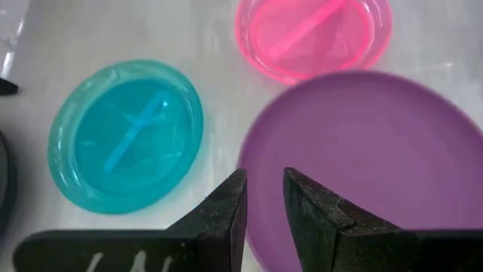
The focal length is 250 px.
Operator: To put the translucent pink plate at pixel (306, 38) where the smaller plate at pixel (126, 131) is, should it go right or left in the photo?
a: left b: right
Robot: a
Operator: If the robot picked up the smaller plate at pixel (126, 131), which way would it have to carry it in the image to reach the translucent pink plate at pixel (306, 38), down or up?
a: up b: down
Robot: a
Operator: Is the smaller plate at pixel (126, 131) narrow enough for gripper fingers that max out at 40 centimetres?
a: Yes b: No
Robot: a
